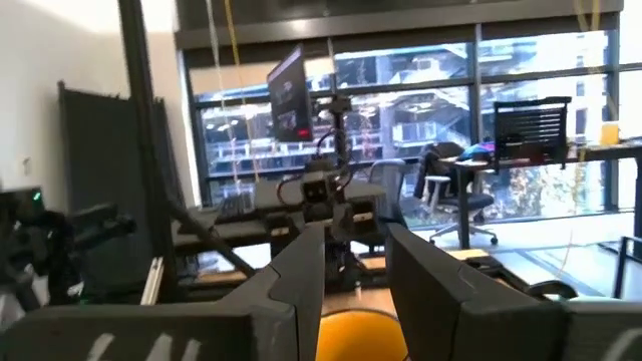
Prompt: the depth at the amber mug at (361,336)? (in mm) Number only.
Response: 341

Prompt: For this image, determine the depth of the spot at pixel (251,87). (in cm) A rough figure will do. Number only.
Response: 360

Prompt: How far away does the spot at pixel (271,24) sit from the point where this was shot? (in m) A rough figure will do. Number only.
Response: 3.45

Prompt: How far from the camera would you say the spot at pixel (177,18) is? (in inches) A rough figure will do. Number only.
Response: 137

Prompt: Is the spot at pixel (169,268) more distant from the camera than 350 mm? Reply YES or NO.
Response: YES

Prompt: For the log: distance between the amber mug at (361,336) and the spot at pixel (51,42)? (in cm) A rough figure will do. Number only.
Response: 363

